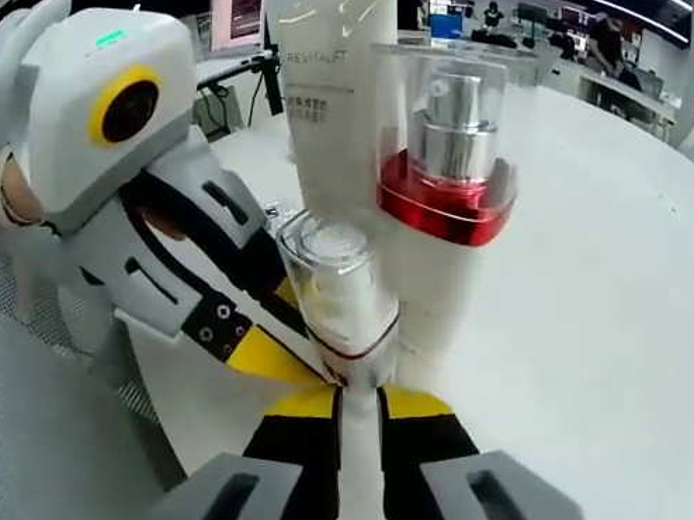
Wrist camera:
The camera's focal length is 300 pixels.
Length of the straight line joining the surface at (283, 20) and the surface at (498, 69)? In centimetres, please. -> 8.0 cm.
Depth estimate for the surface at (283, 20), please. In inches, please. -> 3.2 in.
